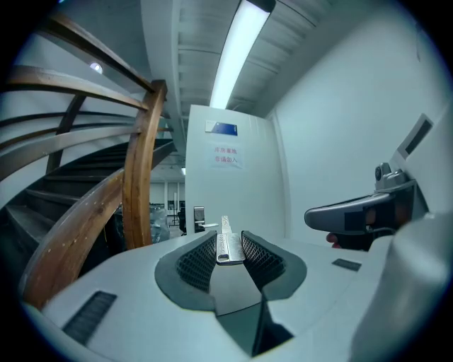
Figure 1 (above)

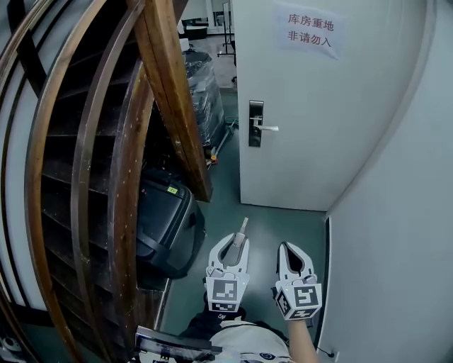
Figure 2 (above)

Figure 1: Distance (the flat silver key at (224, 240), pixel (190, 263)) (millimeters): 49
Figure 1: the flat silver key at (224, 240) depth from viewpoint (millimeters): 99
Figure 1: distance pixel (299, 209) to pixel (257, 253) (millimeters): 943
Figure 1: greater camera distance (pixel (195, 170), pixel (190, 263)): pixel (195, 170)
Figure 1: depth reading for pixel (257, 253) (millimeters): 69
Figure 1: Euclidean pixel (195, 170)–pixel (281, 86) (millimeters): 1256
